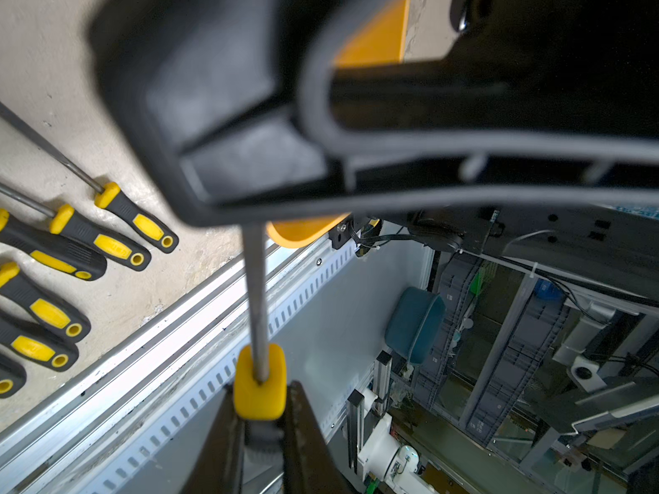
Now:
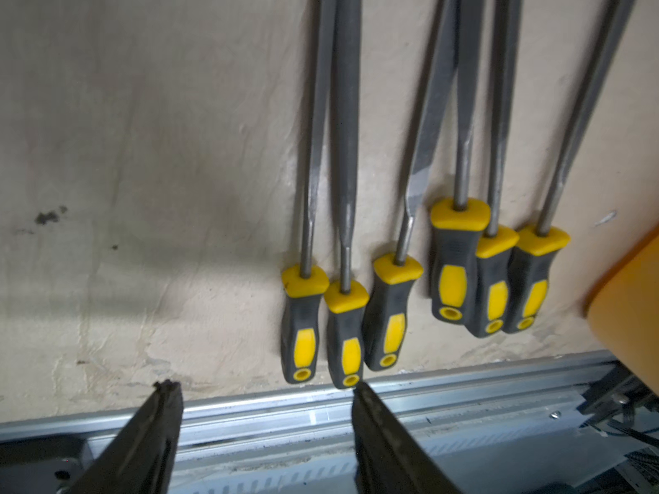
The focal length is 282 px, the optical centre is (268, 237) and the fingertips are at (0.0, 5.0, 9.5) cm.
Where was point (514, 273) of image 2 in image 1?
[104, 224]
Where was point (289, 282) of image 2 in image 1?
out of view
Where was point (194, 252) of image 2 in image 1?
out of view
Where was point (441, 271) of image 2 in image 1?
[34, 257]
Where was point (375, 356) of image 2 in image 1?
[60, 334]
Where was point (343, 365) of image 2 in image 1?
[33, 358]
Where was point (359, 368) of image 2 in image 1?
[58, 349]
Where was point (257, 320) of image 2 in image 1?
out of view
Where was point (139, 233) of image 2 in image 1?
out of view
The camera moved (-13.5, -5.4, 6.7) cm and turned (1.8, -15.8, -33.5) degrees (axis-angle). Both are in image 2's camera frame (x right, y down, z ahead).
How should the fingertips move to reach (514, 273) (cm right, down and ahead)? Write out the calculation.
Same point in image 1: (104, 224)
Lens distortion: small
Without the rotation = (104, 224) rotated by (-1.8, 15.8, 33.5) degrees = (220, 175)
Shift in x = 220 - 514 = -294 px
Pixels from centre = 220 - 268 = -48 px
Depth = (focal length * move right - pixels from centre * move ahead) / shift = (282 * (-13.5) - (-48) * 6.7) / (-294) = (-3807 - (-321.6)) / (-294) = -3485.4 / (-294) = 11.9 cm
Right of the camera ≈ 10.5 cm
Down from the camera ≈ 1.4 cm
Offset = (right, down, depth) - fingertips = (10.5, 1.4, 11.9) - (0.0, 5.0, 9.5) = (10.5, -3.6, 2.4) cm
Between the fingers? no
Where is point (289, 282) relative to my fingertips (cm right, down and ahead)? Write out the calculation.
Same point in image 1: out of view, so can't triangulate
Depth ≈ 9.9 cm
Right of the camera = (x - centre x) * depth / focal length = (289 - 268) * 9.9 / 282 = 0.7 cm
Down from the camera = (y - centre y) * depth / focal length = (282 - 237) * 9.9 / 282 = 1.6 cm
Offset = (right, down, depth) - fingertips = (0.7, 1.6, 9.9) - (0.0, 5.0, 9.5) = (0.7, -3.4, 0.4) cm
Between the fingers? no
